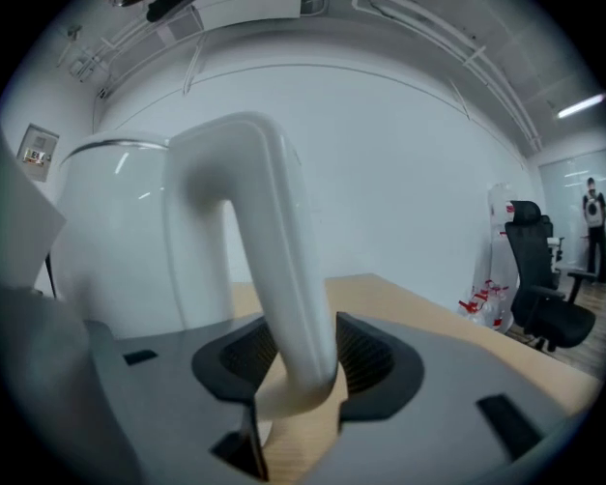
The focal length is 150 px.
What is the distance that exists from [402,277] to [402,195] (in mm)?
405

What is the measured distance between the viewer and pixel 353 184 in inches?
23.68

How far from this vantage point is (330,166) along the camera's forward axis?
595mm

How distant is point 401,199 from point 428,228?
0.748ft

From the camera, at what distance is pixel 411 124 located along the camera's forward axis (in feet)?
1.991

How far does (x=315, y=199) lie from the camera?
1.956 ft

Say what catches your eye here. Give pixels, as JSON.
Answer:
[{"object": "handle", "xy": [274, 256]}]

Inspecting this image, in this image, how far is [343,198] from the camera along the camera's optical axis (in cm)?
60.1

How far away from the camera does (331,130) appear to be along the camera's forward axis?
59.0 cm

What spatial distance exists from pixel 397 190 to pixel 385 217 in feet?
0.522

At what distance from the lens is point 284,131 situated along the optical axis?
22.37 inches

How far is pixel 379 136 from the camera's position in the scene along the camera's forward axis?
60.0 cm

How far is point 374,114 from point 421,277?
917mm

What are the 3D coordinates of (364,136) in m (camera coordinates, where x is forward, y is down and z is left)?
(0.597, -0.522, -0.301)

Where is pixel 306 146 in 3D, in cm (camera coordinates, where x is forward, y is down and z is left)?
(58.7, -43.0, -1.6)
